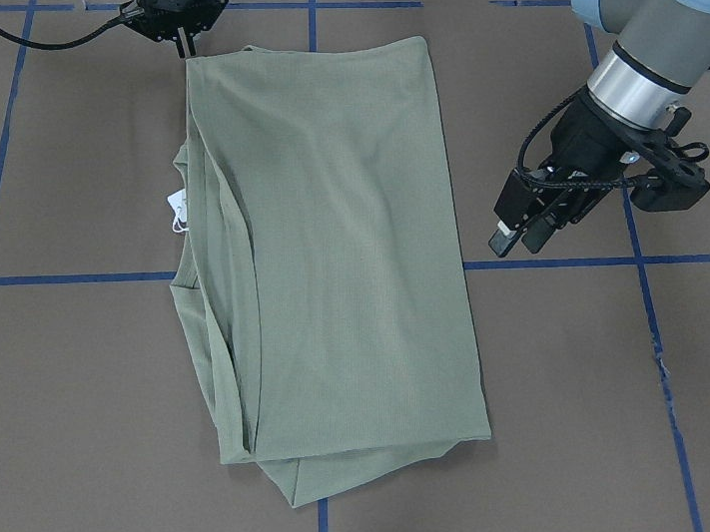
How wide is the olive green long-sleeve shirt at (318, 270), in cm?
35.3
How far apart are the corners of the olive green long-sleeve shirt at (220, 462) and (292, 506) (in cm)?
8.9
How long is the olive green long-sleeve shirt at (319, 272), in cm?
55.3
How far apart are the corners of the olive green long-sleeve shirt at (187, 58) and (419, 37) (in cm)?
31.9
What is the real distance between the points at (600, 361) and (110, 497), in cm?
56.2
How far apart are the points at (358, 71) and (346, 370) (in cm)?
39.5
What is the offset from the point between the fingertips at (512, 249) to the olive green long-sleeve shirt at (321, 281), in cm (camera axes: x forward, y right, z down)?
10.9, -20.4, 5.0
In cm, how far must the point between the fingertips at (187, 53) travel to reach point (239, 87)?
8.4
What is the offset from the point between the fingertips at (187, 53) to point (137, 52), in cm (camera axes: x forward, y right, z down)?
3.9, -7.9, -0.9
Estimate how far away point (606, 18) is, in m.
0.710
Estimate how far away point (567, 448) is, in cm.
76.1
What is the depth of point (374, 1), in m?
1.010
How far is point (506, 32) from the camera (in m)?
0.999
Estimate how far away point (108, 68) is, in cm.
93.2
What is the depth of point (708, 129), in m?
0.942
